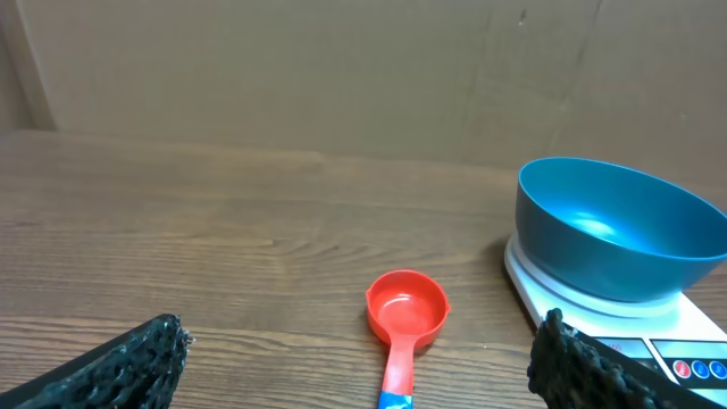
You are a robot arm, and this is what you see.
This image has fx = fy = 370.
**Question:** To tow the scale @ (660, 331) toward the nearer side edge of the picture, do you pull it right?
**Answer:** Yes

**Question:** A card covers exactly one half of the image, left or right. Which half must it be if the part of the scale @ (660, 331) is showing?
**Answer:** Left

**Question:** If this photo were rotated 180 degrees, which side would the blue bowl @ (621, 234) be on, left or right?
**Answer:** Left

